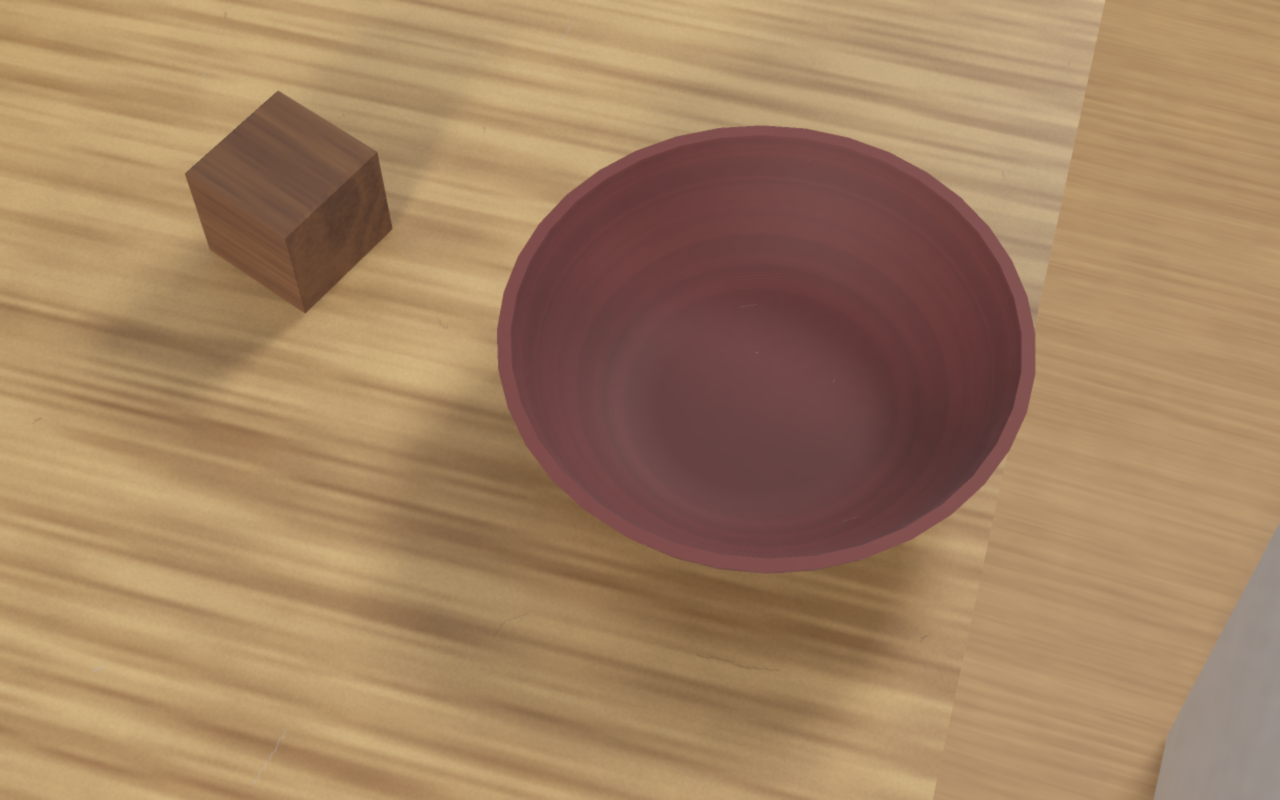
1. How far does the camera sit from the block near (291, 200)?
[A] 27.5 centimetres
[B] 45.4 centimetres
[B] 45.4 centimetres
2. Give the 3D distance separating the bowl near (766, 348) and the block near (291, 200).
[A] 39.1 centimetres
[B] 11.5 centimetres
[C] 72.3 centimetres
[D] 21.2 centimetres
[B] 11.5 centimetres
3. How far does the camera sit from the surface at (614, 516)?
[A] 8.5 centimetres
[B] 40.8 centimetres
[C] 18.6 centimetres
[B] 40.8 centimetres
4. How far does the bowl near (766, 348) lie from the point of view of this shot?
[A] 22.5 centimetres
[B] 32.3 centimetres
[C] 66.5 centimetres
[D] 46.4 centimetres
[D] 46.4 centimetres
